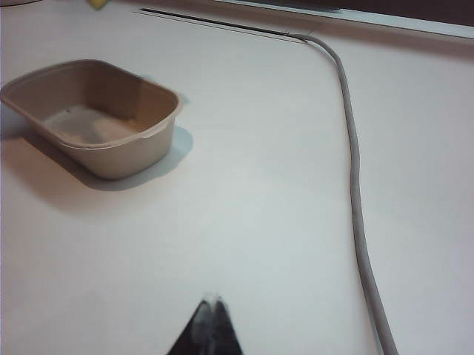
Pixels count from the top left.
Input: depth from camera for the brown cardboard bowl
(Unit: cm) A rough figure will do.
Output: roughly 37 centimeters
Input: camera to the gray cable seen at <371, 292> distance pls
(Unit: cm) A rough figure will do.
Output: roughly 21 centimeters
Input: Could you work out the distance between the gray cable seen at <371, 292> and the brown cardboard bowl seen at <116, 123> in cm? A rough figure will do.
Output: roughly 30 centimeters
